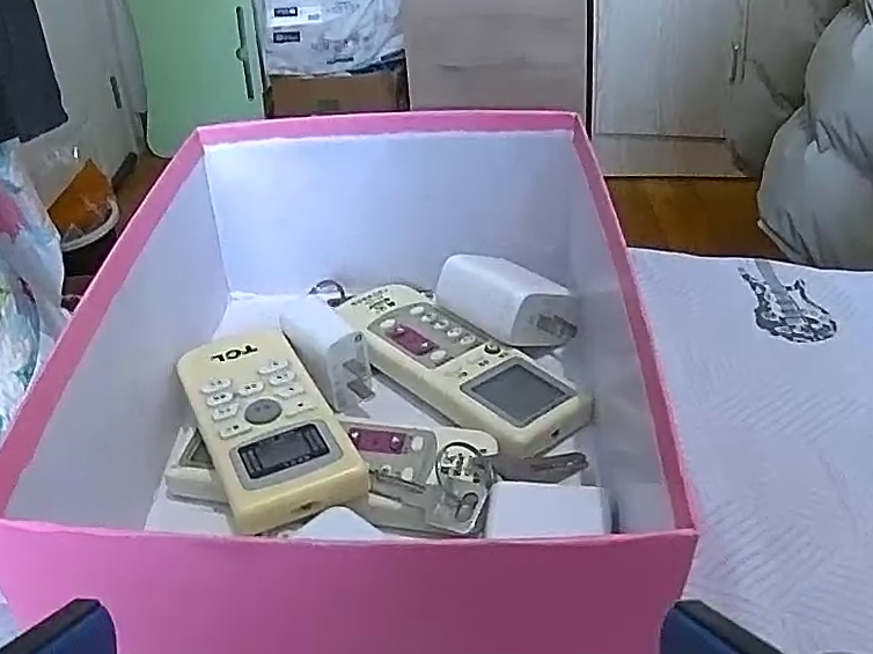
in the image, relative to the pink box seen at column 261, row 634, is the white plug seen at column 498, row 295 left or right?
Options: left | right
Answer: right
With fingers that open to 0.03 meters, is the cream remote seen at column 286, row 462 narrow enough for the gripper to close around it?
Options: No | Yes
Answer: No
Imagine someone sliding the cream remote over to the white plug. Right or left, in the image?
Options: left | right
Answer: right
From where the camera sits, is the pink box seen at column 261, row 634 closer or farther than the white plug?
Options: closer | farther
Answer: closer
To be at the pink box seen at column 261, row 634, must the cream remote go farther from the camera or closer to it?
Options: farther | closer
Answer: closer
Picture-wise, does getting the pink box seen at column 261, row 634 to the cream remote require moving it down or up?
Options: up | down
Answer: up
